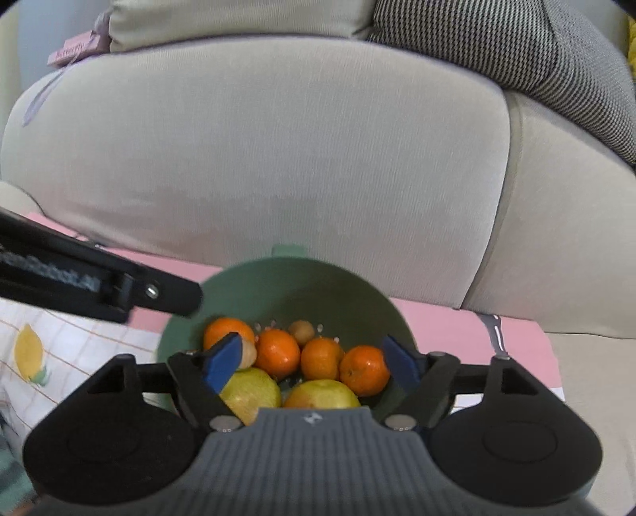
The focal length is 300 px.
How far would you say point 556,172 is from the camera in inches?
9.31

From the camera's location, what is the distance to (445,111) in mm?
244

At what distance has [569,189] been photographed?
237 millimetres

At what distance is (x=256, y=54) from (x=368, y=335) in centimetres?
29.7

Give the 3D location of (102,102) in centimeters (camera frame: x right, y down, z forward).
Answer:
(-28.9, -22.4, 26.7)

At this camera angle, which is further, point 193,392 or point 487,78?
point 487,78

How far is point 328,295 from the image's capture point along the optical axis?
0.768 feet

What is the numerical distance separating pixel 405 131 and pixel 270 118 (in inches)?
5.12

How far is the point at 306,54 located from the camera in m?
0.247

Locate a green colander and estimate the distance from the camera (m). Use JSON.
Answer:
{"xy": [286, 286], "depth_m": 0.240}

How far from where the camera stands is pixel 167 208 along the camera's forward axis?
0.981ft

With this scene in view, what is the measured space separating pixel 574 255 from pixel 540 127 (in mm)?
152

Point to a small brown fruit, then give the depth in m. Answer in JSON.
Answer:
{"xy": [301, 332], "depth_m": 0.245}

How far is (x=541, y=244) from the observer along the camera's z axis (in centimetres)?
25.9

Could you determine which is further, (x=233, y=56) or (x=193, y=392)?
(x=233, y=56)

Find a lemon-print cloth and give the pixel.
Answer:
[36, 357]

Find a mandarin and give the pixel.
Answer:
[225,330]

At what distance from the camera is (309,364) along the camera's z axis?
8.63 inches

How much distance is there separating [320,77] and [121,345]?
31.6 centimetres

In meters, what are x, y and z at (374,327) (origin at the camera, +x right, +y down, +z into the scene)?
(0.039, 0.042, 0.217)
